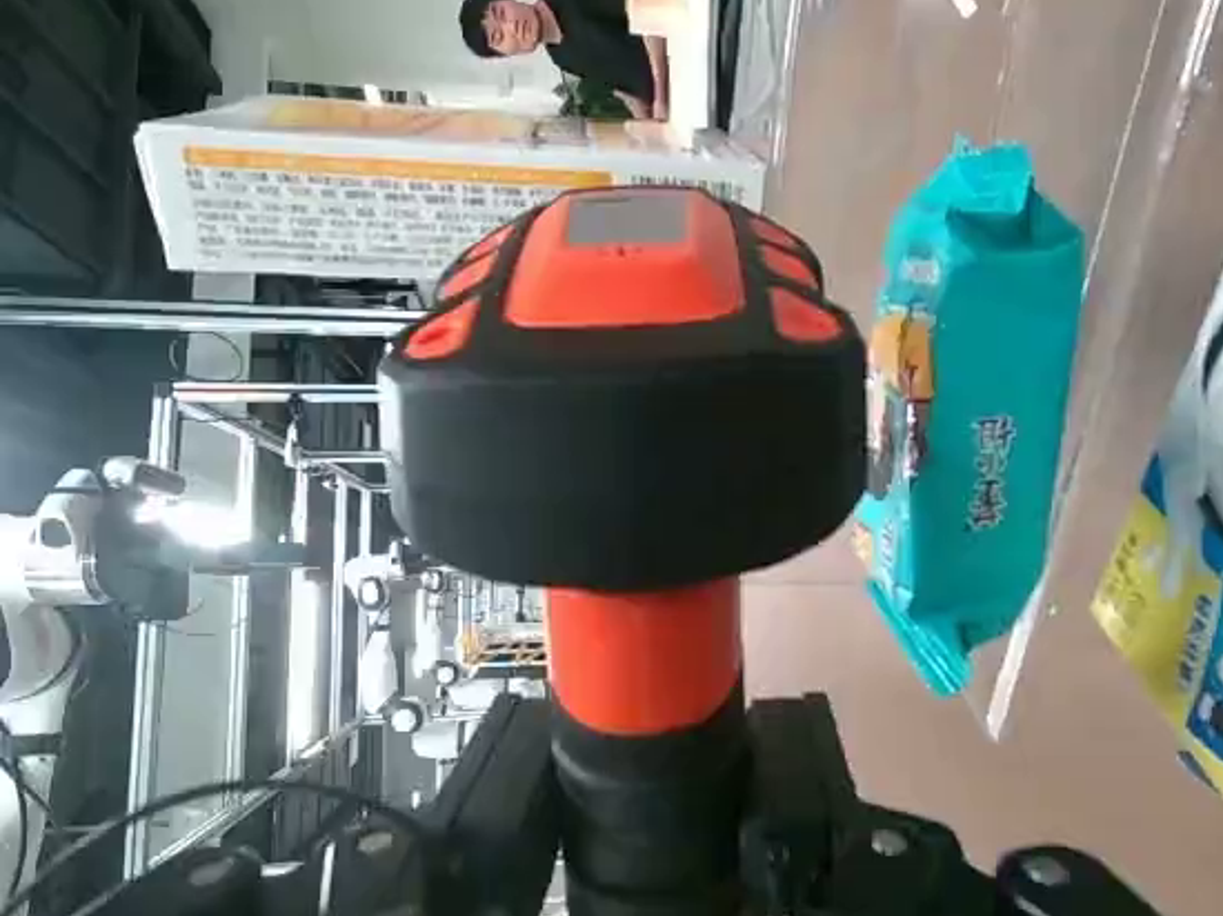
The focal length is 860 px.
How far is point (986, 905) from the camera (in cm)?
10.0
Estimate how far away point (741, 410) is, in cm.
8.4
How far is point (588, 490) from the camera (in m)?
0.08
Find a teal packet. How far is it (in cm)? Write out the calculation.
Location: (970, 412)
Endpoints: (928, 686), (1000, 146)
Size in pixels = √((1000 - 928)² + (686 - 146)²) = 545 px
Real size ≈ 12.4 cm
Distance = focal length × real size / size in pixels = 860 × 12.4 / 545 = 19.6 cm
